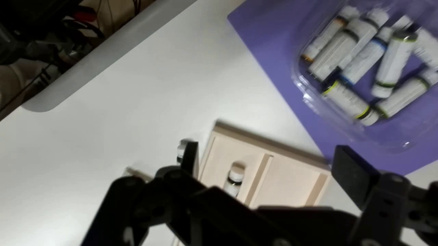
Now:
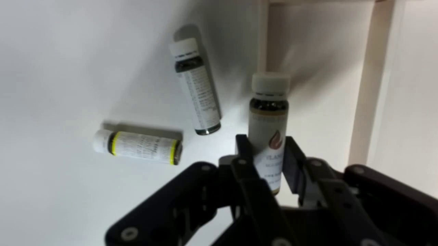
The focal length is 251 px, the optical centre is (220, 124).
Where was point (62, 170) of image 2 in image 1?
[92, 184]
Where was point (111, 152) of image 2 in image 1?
hidden
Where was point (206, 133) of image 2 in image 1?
hidden
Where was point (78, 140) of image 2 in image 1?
[108, 172]
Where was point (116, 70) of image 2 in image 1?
[144, 145]
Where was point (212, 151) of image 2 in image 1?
hidden
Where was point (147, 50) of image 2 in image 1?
[164, 141]
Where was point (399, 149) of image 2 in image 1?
hidden
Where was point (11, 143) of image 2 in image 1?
[67, 161]
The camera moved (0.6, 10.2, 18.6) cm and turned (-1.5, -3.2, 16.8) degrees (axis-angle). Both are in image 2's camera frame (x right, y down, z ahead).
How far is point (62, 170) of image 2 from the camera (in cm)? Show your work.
Same point in image 1: (92, 184)
Lens distortion: small
Corrected for the turn = (92, 184) rotated by (1.5, 3.2, -16.8) degrees = (131, 207)
Disparity in x = 131 − 62 = 69 px
Pixels from centre = 131 − 220 = -89 px
Depth = (focal length × move right − pixels from centre × move ahead) ÷ disparity = (251 × 0.6 − (-89) × 18.6) ÷ 69 = (150.6 − (-1655.4)) ÷ 69 = 1806 ÷ 69 = 26.2 cm
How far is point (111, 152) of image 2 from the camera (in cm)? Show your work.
Same point in image 1: hidden, so can't triangulate
Estimated depth ≈ 22.8 cm
